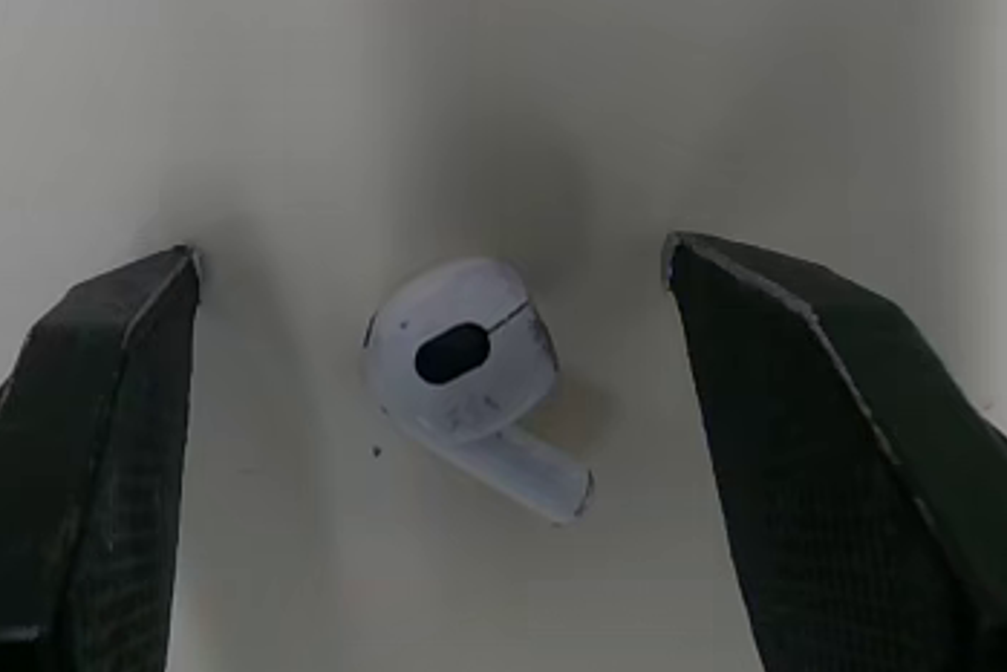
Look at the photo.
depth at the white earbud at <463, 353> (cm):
10
